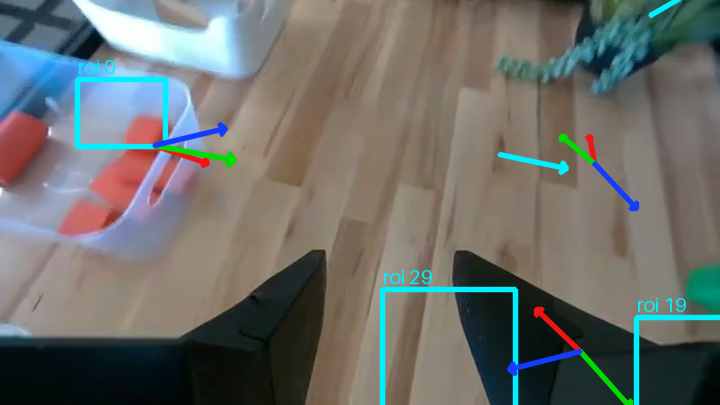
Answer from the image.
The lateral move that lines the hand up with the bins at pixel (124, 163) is 8.5 inches to the left.
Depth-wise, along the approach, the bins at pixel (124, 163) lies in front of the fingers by 8.2 inches.
